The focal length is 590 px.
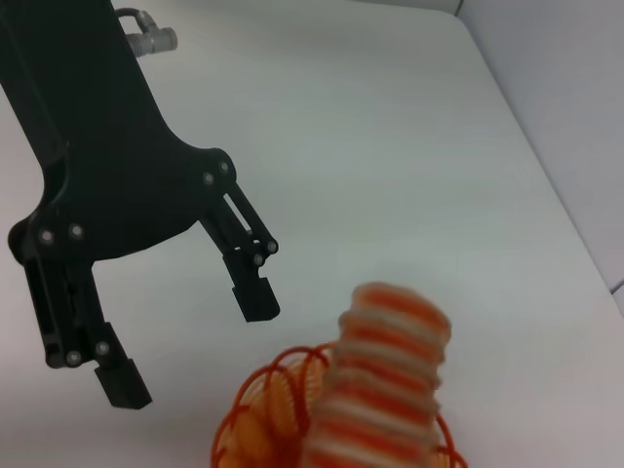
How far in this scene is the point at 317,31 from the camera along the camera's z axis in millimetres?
611

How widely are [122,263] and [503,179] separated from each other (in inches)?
12.89

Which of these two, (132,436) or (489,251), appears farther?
(489,251)

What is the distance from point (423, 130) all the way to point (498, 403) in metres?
0.262

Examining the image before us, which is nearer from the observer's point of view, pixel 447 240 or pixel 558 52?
pixel 447 240

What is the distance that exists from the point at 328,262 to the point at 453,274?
96 millimetres

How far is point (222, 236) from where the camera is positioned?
0.217m

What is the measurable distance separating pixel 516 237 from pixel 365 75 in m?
0.219

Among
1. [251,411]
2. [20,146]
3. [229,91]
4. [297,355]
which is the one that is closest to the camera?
[251,411]

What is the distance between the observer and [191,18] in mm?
579

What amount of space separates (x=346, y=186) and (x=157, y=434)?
0.239 metres

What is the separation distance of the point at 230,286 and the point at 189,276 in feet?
0.091

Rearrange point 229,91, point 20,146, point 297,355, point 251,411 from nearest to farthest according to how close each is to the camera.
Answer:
point 251,411 → point 297,355 → point 20,146 → point 229,91

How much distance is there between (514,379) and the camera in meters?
0.394

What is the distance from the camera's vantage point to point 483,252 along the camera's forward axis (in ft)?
1.516

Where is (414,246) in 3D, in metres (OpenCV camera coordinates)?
(0.074, 0.008, 0.451)

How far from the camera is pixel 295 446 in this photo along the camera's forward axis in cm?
31.6

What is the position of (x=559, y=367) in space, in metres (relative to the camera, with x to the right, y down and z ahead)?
(0.165, 0.090, 0.408)

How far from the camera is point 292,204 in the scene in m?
0.453

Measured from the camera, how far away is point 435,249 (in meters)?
0.454

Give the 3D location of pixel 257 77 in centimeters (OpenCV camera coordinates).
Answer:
(-5.5, -14.5, 54.2)

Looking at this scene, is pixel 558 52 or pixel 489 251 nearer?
pixel 489 251

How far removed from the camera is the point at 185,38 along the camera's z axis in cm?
55.7
